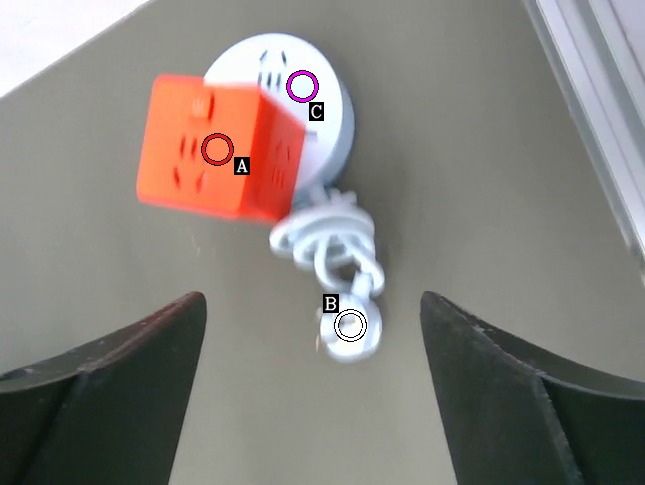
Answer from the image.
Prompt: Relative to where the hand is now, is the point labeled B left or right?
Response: From what I can see, right.

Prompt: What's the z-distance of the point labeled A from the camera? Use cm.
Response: 17.6cm or so.

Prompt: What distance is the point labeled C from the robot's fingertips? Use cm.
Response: Something like 13.2cm.

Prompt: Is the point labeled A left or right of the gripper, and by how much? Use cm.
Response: It comes to 4.3cm to the left.

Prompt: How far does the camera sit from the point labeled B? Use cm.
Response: 23.6cm from the camera.

